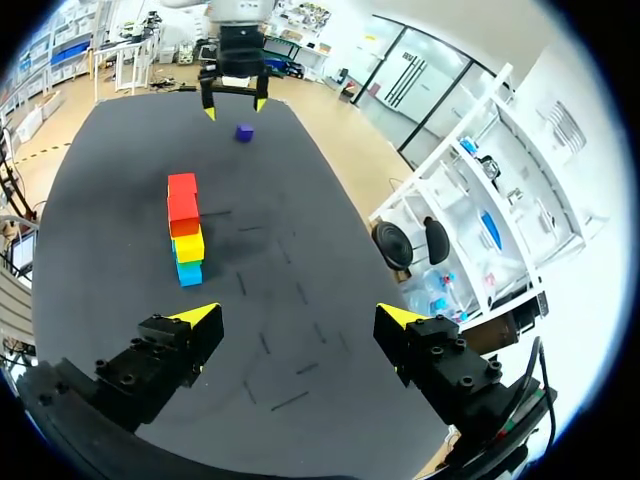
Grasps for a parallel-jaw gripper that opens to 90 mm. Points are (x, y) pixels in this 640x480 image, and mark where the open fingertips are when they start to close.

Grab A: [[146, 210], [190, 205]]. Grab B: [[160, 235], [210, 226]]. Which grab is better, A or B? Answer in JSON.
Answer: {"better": "B", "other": "finger_hits_object"}

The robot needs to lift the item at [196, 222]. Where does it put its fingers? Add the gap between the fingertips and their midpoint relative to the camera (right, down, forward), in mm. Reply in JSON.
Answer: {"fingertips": [[160, 224], [206, 220]], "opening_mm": 53, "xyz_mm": [-131, -12, 199]}

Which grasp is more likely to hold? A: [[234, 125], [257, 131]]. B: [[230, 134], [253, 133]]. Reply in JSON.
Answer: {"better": "B", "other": "misses"}

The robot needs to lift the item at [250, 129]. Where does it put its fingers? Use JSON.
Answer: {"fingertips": [[231, 132], [255, 138]]}

